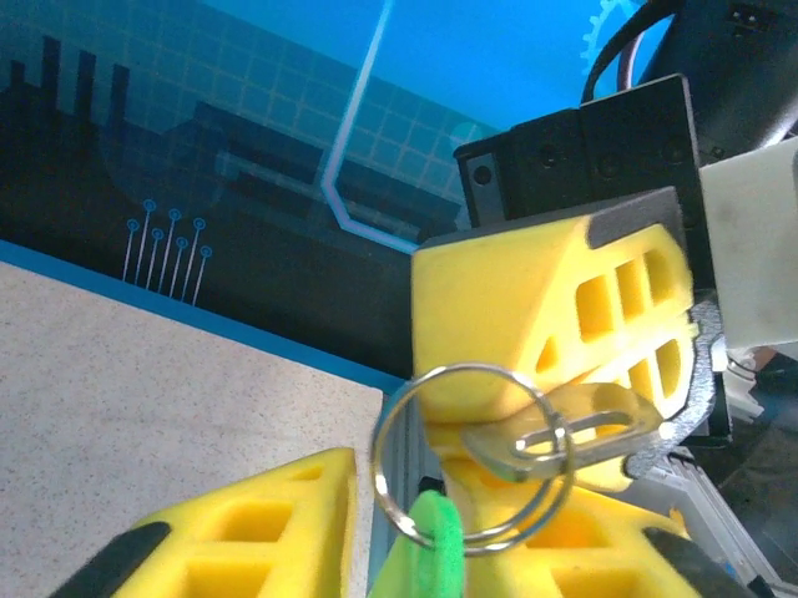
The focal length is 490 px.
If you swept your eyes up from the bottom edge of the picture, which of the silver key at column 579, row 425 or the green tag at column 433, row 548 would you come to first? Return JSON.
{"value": "the green tag"}
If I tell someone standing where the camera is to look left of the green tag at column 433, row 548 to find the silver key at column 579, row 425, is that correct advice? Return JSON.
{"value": "no"}
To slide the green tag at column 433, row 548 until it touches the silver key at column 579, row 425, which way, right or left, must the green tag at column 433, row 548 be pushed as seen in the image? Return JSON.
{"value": "right"}
